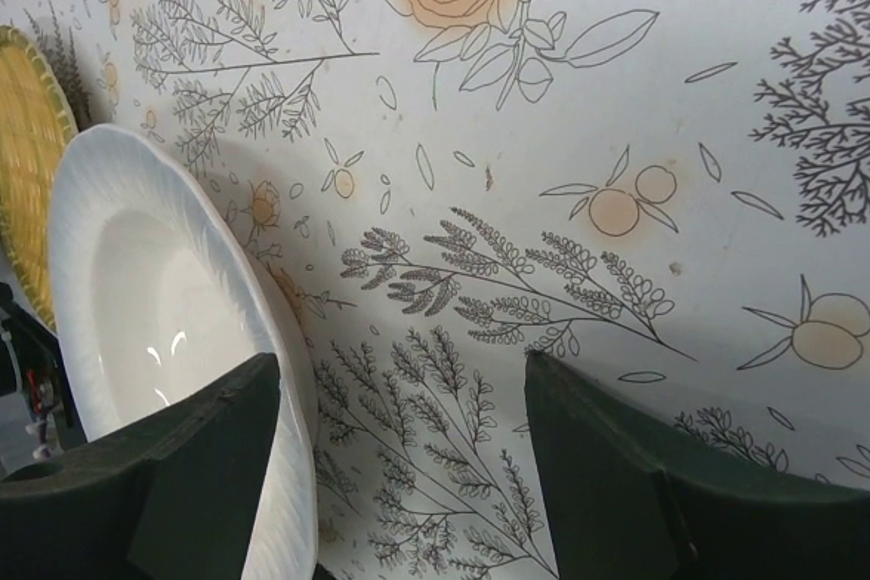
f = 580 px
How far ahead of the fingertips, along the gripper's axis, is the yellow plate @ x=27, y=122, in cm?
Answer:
The yellow plate @ x=27, y=122: 21.6 centimeters.
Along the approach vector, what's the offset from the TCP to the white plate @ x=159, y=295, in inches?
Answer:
Something like 3.6 inches.
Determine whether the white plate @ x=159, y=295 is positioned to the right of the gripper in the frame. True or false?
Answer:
False.
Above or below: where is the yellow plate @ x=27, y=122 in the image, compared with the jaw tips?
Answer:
The yellow plate @ x=27, y=122 appears above the jaw tips in the image.
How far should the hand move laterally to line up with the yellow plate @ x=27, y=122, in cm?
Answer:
Something like 22.7 centimeters left.
